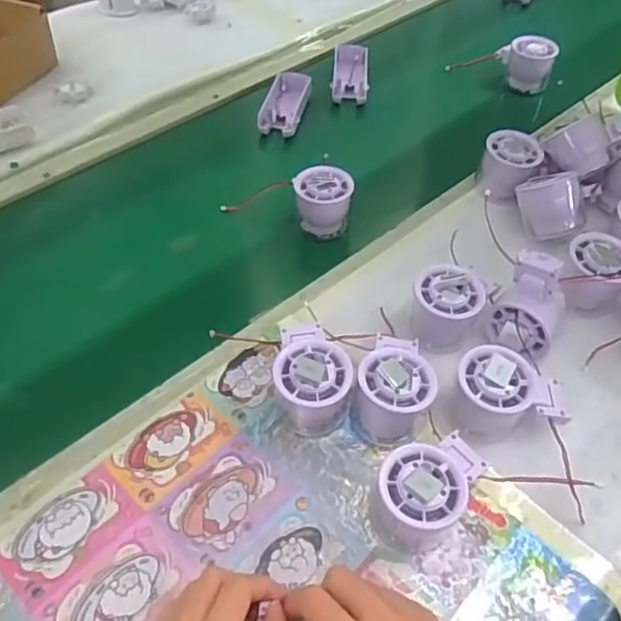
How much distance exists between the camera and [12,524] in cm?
43.3

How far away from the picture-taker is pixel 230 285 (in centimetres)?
61.0

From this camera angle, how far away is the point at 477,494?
46.4 cm

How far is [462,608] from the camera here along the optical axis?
1.362ft

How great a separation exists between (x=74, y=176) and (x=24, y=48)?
0.670 ft

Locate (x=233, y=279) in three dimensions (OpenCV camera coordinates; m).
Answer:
(-0.076, -0.030, 0.613)

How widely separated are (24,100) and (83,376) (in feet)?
1.272

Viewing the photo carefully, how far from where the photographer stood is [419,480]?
0.407 metres

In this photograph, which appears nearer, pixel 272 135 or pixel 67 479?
pixel 67 479

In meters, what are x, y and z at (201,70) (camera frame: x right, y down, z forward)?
(-0.143, -0.313, 0.813)

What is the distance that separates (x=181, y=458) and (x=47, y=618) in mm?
132

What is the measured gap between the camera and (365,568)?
42.6 cm

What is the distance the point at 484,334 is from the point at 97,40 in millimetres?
650

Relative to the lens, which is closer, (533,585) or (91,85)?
(533,585)

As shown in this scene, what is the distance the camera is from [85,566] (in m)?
0.418

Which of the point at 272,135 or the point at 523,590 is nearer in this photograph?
the point at 523,590

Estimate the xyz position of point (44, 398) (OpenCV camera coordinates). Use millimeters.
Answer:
(-224, 74, 523)

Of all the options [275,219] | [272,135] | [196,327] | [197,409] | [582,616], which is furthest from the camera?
[272,135]

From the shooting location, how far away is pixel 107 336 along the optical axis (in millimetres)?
547

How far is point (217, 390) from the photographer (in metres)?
0.504

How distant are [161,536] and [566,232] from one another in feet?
1.495

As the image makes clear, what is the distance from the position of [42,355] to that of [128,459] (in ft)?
0.633

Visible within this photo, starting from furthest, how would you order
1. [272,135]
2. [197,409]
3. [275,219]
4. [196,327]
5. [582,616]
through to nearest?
[272,135], [275,219], [196,327], [197,409], [582,616]
